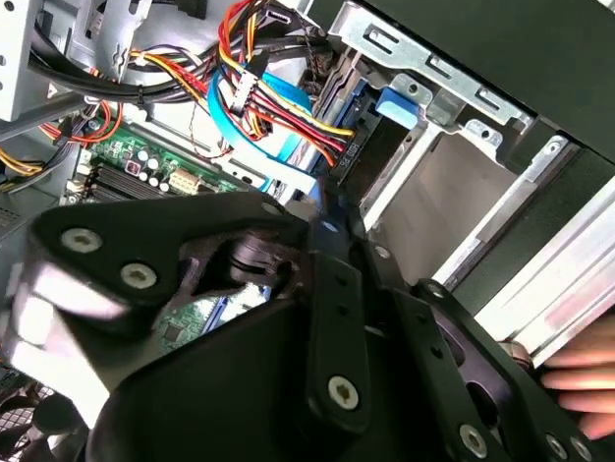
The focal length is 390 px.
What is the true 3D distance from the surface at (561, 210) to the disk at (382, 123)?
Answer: 3.1 inches
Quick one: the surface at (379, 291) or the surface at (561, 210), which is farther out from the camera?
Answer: The surface at (561, 210)
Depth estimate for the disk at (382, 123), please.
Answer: 6.3 inches
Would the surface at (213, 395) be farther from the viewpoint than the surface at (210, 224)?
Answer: No
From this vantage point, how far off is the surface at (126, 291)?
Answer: 2.5 inches
